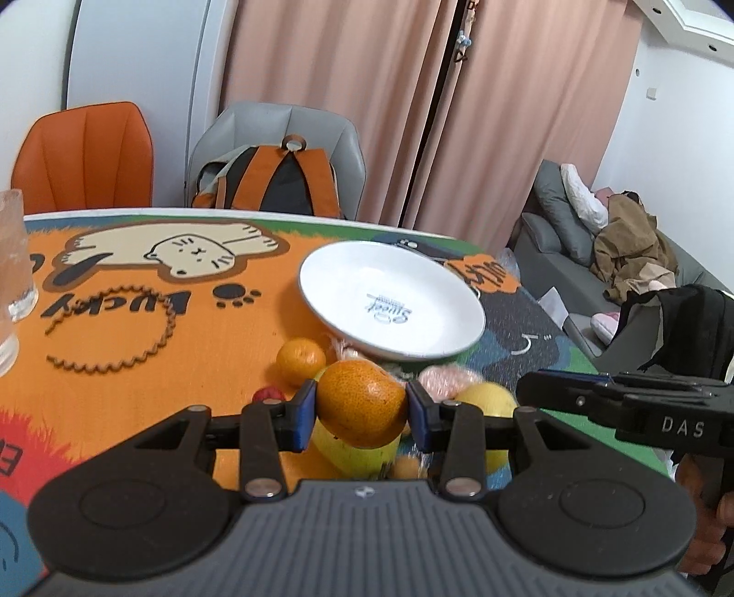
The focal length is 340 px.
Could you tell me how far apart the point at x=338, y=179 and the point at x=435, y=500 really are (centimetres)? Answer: 86.6 cm
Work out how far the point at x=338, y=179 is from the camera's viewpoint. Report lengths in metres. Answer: 0.838 m
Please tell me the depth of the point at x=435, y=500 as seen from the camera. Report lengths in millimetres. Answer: 54 mm
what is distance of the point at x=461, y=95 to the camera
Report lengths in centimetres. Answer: 141.6 cm
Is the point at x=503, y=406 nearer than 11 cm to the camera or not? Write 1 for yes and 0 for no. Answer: 0
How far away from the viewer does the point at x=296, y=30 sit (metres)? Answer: 1.100 m
